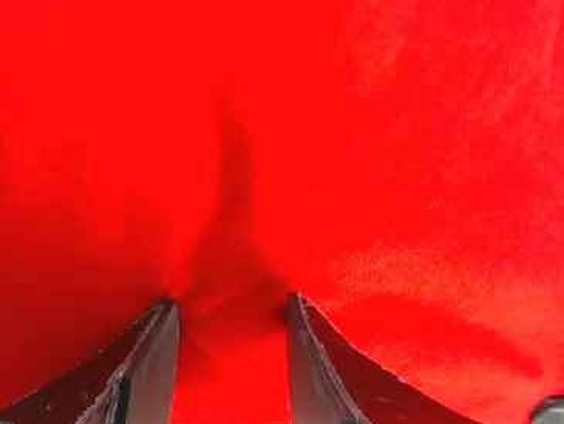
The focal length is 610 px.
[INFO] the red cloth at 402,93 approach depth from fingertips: 35 mm
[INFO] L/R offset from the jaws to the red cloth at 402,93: Right: 42 mm
